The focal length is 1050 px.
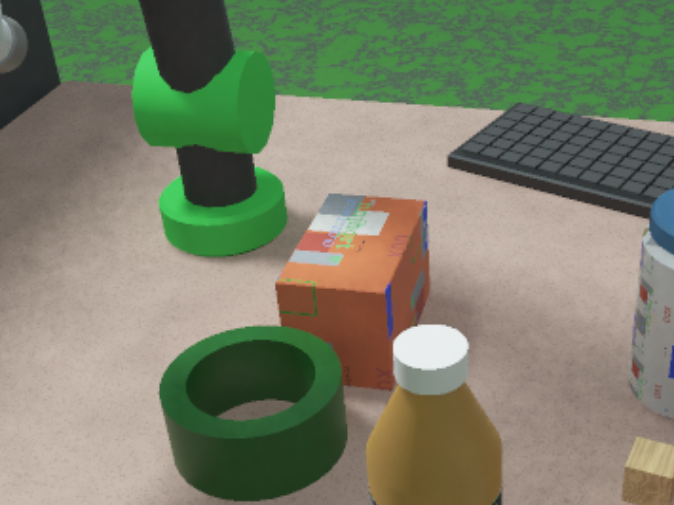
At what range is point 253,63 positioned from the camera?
789mm

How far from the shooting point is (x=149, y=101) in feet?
2.584

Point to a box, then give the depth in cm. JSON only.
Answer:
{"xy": [359, 281], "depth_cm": 64.4}

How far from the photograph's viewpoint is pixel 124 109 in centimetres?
109.6

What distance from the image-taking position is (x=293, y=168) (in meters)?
0.956

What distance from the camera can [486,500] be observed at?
0.429 metres

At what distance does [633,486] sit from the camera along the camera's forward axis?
0.562 metres

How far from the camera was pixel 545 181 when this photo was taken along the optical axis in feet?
2.869

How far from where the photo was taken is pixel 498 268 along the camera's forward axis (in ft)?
2.581
